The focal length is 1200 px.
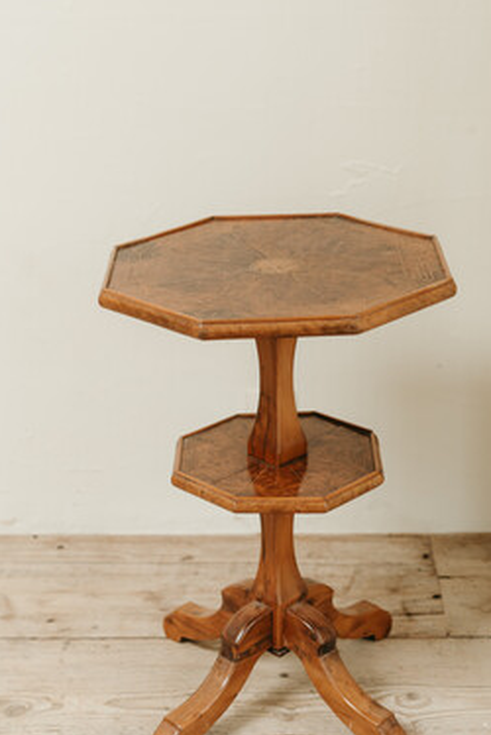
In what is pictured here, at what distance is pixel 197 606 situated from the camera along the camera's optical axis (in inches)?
86.8

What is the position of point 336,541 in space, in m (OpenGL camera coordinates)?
(0.19, -0.36, -2.51)

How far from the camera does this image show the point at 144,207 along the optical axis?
2311 mm

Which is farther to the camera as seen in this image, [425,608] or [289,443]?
[425,608]

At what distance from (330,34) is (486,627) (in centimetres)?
113

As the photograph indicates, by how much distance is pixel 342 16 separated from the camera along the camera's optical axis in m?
2.17

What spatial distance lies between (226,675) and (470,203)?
3.22 ft

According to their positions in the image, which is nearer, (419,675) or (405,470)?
(419,675)

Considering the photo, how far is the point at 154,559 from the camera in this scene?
8.09ft

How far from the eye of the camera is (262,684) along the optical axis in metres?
2.11

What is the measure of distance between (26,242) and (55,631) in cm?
74

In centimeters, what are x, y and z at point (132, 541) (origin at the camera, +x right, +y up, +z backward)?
(-23, -36, -253)

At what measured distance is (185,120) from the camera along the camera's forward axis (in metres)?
2.25

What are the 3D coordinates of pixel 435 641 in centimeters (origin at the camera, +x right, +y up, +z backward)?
(34, -49, -218)

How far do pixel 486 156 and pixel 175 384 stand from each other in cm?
77

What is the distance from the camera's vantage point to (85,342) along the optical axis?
7.94 ft

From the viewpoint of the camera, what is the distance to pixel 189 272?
5.82 ft

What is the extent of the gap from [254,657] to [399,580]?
486 millimetres

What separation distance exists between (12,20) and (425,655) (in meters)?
1.38

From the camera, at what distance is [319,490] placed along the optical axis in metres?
1.79

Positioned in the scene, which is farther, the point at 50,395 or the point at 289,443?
the point at 50,395
